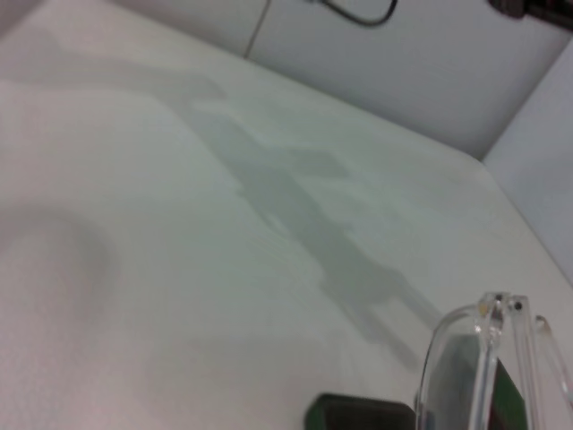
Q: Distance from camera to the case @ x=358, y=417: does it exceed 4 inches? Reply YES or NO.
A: YES
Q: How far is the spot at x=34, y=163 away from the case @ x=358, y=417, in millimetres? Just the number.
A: 259
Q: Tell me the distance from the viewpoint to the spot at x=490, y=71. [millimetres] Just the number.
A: 726
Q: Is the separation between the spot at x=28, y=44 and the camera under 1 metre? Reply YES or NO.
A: YES
